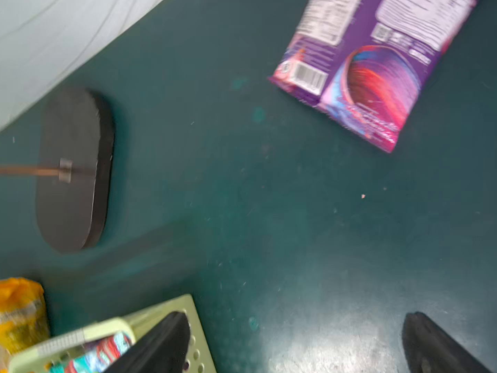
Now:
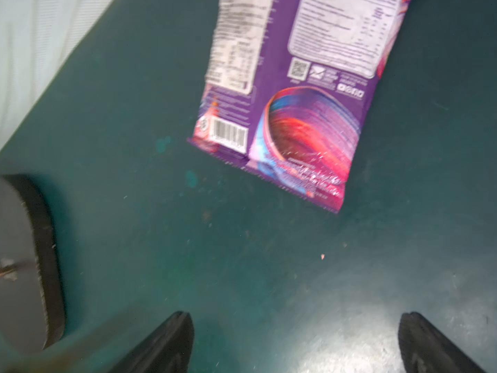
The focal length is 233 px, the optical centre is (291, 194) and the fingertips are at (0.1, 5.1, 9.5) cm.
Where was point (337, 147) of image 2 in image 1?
[400, 99]
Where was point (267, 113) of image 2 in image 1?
[348, 63]
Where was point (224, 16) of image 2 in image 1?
out of view
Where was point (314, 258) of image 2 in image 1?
[354, 197]
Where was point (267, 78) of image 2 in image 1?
[354, 35]
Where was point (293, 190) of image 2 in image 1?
[354, 131]
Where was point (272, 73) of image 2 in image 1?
[359, 32]
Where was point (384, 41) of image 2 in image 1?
[453, 24]
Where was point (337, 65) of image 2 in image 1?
[412, 35]
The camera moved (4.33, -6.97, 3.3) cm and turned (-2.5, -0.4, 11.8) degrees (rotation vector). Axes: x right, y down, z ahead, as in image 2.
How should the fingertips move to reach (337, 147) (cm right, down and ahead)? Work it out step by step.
Match in image 1: (400, 99)
Lens distortion: small
Without the rotation = (400, 99) rotated by (2.5, 0.4, -11.8) degrees = (381, 66)
Parallax in y = 66 - 147 = -81 px
Pixels from centre = 66 - 194 = -128 px
Depth = (focal length · move down - pixels from centre · move ahead) / parallax = (233 · (-6.97) - (-128) · 3.3) / (-81) = (-1624.01 - (-422.4)) / (-81) = -1201.61 / (-81) = 14.8 cm
Right of the camera ≈ 2.9 cm
Down from the camera ≈ -2.8 cm
From the fingertips = (right, down, depth) - fingertips = (2.9, -2.8, 14.8) - (0.1, 5.1, 9.5) = (2.8, -7.9, 5.3) cm
Between the fingers? no
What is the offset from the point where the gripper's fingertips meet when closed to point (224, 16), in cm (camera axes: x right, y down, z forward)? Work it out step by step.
Match in image 1: out of view, so can't triangulate
Depth by eye ≈ 17.1 cm
Right of the camera ≈ -4.9 cm
Down from the camera ≈ -12.2 cm
From the fingertips = (right, down, depth) - fingertips = (-4.9, -12.2, 17.1) - (0.1, 5.1, 9.5) = (-5.0, -17.3, 7.6) cm
Between the fingers? no
